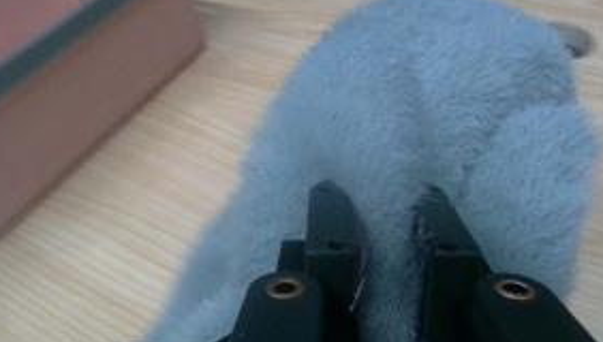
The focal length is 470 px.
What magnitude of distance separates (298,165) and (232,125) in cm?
22.5

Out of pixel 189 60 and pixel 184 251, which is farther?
pixel 189 60

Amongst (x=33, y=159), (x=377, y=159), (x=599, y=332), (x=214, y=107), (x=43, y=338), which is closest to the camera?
(x=377, y=159)

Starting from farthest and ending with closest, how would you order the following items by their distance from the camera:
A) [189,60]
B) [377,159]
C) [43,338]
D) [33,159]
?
1. [189,60]
2. [33,159]
3. [43,338]
4. [377,159]

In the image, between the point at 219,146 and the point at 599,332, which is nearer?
the point at 599,332

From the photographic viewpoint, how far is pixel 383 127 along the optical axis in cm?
9.9

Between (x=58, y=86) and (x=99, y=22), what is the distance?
0.159 feet

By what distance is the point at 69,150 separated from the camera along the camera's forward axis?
1.052ft

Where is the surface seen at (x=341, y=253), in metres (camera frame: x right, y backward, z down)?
(0.007, -0.076, 0.014)

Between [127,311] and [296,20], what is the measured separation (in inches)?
11.12

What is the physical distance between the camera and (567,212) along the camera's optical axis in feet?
0.314

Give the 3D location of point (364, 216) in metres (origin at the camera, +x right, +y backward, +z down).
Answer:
(0.013, -0.093, 0.009)

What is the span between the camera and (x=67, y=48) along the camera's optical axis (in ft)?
0.963

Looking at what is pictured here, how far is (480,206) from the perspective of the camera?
0.102 meters

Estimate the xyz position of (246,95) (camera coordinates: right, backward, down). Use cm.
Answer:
(-4.0, -35.6, -5.7)

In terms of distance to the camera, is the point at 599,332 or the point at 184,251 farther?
the point at 184,251

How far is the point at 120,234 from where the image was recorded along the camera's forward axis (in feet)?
0.930

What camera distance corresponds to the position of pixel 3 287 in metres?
0.271

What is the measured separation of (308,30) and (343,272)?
1.159ft

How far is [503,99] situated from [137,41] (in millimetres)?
293

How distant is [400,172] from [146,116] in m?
0.299

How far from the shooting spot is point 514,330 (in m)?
0.059

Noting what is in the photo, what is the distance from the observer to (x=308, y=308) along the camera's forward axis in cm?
6.6
